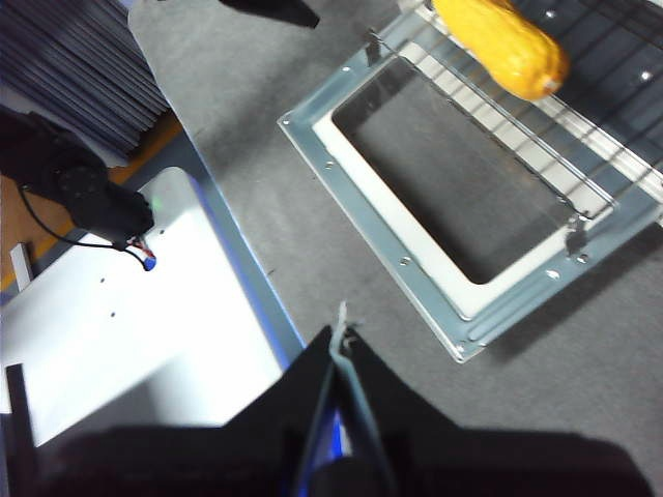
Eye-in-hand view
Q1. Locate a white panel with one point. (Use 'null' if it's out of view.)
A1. (114, 332)

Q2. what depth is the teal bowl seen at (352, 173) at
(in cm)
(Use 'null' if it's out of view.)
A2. null

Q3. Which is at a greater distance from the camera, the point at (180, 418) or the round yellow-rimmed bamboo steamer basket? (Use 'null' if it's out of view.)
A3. null

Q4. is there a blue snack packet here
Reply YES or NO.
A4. NO

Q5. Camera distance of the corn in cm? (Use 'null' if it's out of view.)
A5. about 30.7 cm

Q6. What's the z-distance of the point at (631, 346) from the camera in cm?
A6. about 31.5 cm

